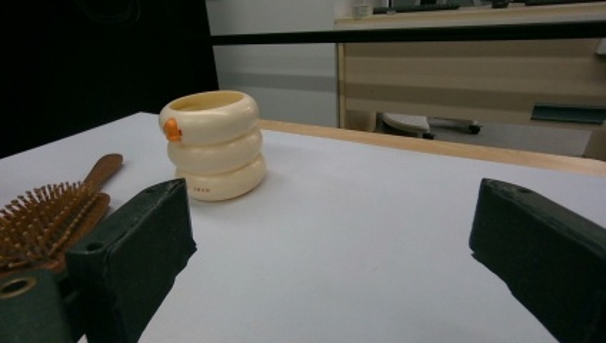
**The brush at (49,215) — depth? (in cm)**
27.3 cm.

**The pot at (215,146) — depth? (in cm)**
30.2 cm.

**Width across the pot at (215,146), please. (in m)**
0.097 m.

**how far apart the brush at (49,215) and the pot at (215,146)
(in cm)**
15.5 cm.

